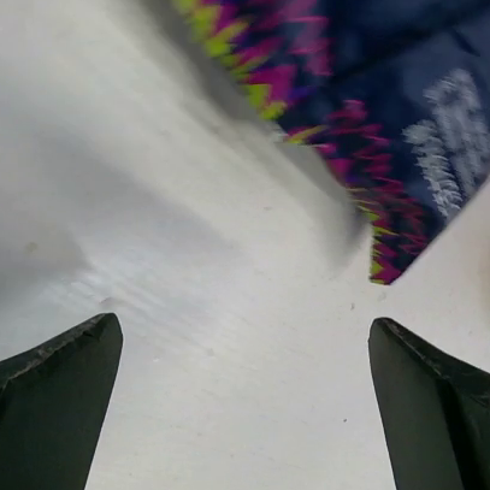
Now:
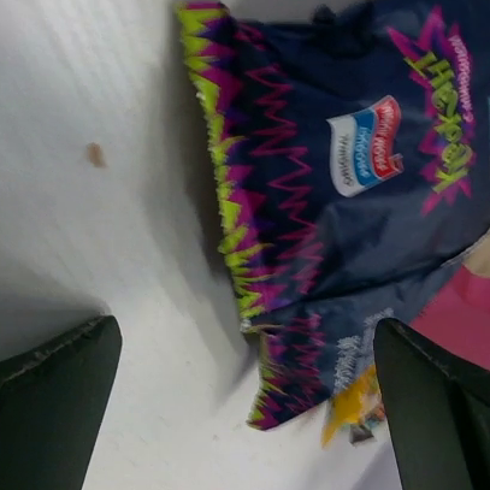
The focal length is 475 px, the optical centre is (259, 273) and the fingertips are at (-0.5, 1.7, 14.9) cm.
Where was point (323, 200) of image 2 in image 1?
out of view
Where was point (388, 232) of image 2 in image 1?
out of view
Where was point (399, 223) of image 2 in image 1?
out of view
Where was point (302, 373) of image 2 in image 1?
[386, 193]
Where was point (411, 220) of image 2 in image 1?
out of view
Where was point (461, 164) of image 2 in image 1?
out of view
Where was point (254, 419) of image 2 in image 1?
[375, 273]
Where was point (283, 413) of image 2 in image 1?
[400, 258]
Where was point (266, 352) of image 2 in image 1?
[329, 171]
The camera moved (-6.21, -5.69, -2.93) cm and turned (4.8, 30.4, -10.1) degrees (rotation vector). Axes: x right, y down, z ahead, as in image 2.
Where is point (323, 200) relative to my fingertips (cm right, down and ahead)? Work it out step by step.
Same point in image 1: out of view, so can't triangulate
Depth ≈ 14.1 cm
Right of the camera = (x − centre x) × depth / focal length = (323 − 259) × 14.1 / 475 = 1.9 cm
Down from the camera = (y − centre y) × depth / focal length = (200 − 273) × 14.1 / 475 = -2.2 cm
Offset = (right, down, depth) − fingertips = (1.9, -2.2, 14.1) − (-0.5, 1.7, 14.9) = (2.4, -3.9, -0.8) cm
Between the fingers? no
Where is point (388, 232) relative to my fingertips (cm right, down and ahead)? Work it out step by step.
Same point in image 1: out of view, so can't triangulate
Depth ≈ 15.3 cm
Right of the camera = (x − centre x) × depth / focal length = (388 − 259) × 15.3 / 475 = 4.2 cm
Down from the camera = (y − centre y) × depth / focal length = (232 − 273) × 15.3 / 475 = -1.3 cm
Offset = (right, down, depth) − fingertips = (4.2, -1.3, 15.3) − (-0.5, 1.7, 14.9) = (4.7, -3.0, 0.4) cm
Between the fingers? no
